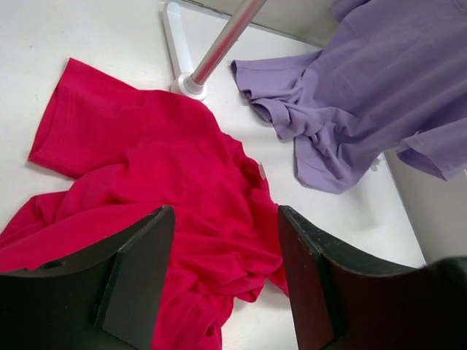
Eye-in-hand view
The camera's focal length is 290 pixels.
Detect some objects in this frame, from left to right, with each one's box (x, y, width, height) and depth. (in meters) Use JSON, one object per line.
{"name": "red cloth", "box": [0, 59, 287, 291], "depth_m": 0.377}
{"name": "metal pole stand", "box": [163, 0, 103, 101], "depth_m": 0.466}
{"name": "purple cloth", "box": [232, 0, 235, 193], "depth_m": 0.594}

